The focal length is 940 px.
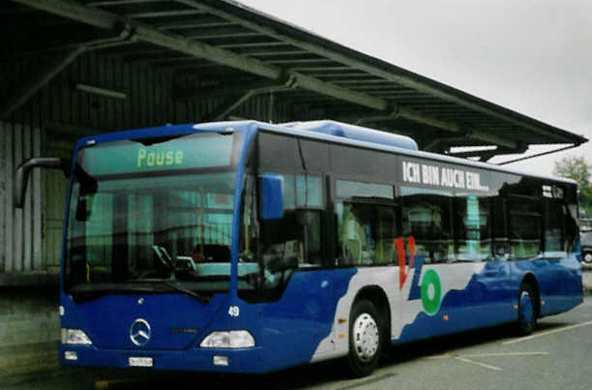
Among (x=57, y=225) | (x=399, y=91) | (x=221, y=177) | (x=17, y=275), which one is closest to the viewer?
(x=221, y=177)

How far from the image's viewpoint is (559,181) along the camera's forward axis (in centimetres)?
1798

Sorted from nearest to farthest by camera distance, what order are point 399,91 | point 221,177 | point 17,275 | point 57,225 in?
point 221,177, point 17,275, point 57,225, point 399,91

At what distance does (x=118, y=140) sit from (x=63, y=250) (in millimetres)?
1333

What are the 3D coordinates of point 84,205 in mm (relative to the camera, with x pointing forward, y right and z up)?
(10219, -2294, -116)

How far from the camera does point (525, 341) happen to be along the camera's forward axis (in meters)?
15.3

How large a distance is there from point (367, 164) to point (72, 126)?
492 centimetres

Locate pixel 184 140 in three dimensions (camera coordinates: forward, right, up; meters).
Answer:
(9.80, -1.17, 0.57)

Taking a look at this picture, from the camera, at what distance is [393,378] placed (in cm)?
1111

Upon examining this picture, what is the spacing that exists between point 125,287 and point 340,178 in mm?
2955

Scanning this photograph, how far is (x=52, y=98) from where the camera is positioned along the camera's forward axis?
45.7ft

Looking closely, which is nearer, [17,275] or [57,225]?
[17,275]

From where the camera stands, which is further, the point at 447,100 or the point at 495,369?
the point at 447,100

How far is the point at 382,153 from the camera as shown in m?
12.2

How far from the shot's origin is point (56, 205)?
14470 mm

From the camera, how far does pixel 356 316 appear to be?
11.2m

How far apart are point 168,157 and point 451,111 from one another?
12924 mm

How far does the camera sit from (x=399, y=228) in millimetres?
12275

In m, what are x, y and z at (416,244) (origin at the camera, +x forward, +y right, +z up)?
(12.65, 1.63, -0.67)

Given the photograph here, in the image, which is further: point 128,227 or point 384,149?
point 384,149

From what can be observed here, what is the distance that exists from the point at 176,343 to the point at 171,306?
1.21ft

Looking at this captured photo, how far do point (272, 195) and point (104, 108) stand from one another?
627 centimetres

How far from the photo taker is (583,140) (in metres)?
25.1
